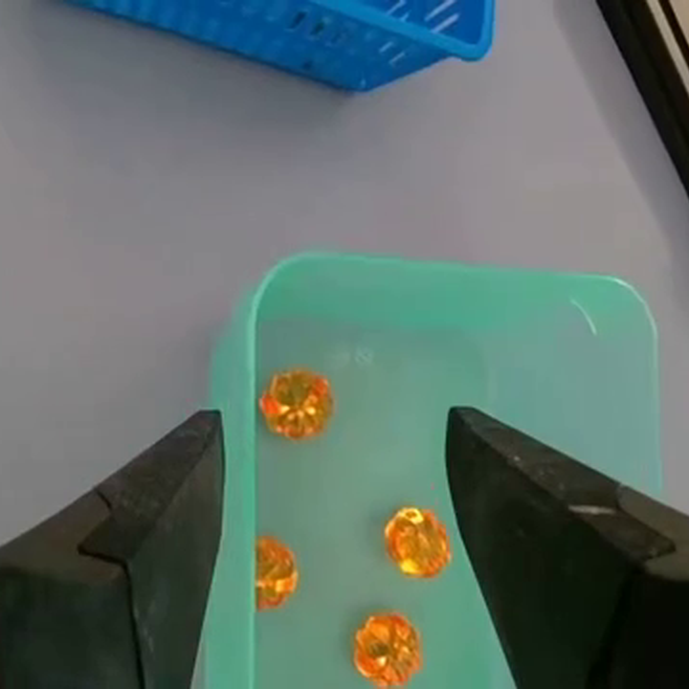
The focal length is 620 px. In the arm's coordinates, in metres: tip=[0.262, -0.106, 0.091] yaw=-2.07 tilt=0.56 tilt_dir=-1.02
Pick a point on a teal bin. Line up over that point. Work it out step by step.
Teal bin: pixel (584, 385)
Spot straight below the gripper: (221, 435)
Gap right in the image ≈ 0.110 m
Gap up in the image ≈ 0.016 m
Image right, in the arm's axes = (cos(yaw), sin(yaw)) = (cos(-2.07), sin(-2.07)) = (-0.479, -0.878)
Image up, in the arm's axes = (-sin(yaw), cos(yaw)) = (0.878, -0.479)
Move = gap right × image right + gap up × image up = 0.110 × (-0.479, -0.878) + 0.016 × (0.878, -0.479) = (-0.039, -0.104) m
New position = tip + move = (0.262, -0.106) + (-0.039, -0.104) = (0.223, -0.210) m
Distance to move = √((-0.039)² + (-0.104)²) = 0.111 m
Lined up to begin with (within 0.02 m)? 0.111 ≥ 0.02, so no
